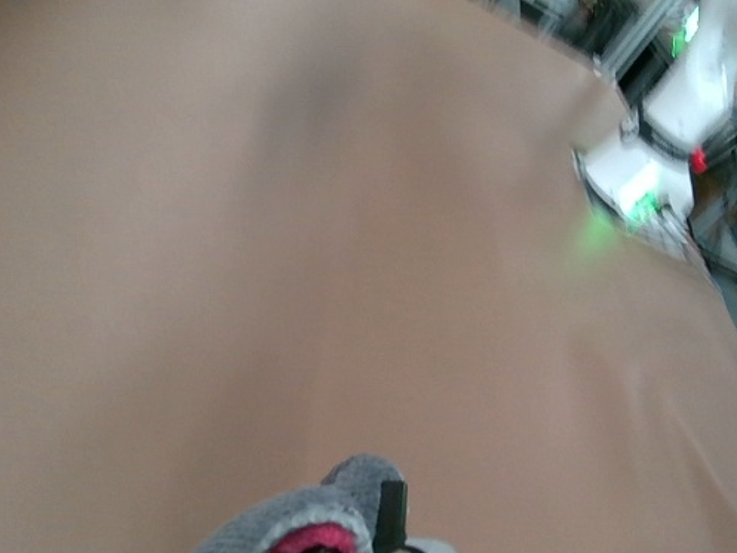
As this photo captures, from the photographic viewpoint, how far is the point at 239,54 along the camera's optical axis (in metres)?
0.789

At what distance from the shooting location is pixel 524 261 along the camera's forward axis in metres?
0.756

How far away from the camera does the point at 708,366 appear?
31.04 inches

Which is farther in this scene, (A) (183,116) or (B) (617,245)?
(B) (617,245)

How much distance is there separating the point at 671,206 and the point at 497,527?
78.8 centimetres

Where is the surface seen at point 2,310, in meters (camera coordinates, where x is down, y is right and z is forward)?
(0.024, -0.256, 0.421)

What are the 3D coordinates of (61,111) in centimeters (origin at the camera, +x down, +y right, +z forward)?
(-15.7, -29.2, 57.5)

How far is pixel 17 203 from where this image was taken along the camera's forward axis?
484mm

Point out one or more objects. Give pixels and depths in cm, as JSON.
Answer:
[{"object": "towel", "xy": [304, 535], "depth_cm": 12.5}]

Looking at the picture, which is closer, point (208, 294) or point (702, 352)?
point (208, 294)

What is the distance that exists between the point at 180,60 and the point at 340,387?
46.7 cm

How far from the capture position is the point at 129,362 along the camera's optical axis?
0.433m

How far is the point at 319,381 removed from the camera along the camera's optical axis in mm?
492

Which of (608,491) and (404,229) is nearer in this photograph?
(608,491)

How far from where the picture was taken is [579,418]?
0.599 m

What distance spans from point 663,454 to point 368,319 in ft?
1.229

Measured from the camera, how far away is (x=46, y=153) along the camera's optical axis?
20.98 inches

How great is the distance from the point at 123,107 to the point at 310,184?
0.205m
